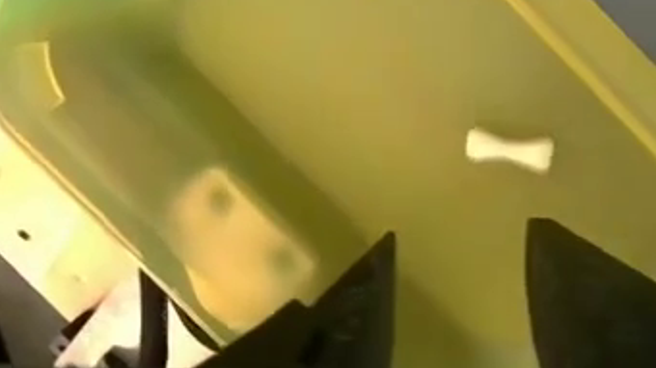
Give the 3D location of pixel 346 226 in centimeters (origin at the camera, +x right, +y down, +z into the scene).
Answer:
(0.7, 1.4, 20.9)

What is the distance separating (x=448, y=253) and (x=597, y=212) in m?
0.050

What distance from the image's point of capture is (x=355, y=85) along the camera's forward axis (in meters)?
0.192

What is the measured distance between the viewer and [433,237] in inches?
7.93

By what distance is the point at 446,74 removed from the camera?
0.175 m

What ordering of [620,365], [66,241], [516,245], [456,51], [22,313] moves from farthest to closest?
[22,313], [66,241], [516,245], [456,51], [620,365]

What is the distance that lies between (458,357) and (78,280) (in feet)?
0.700

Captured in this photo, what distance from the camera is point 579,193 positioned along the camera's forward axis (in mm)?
171

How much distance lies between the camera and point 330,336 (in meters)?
0.066

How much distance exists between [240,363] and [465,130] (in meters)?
0.131

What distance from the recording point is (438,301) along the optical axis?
0.686ft

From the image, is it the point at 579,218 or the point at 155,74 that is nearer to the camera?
the point at 579,218

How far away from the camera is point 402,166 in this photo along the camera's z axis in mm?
195

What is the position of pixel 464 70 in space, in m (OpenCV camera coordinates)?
(0.038, -0.032, 0.172)

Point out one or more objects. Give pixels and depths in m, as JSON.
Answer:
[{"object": "yellow bin", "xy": [249, 43], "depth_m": 0.201}, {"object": "small white bone", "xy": [508, 151], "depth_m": 0.175}]

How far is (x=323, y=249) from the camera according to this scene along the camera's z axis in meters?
0.205

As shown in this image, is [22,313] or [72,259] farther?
[22,313]
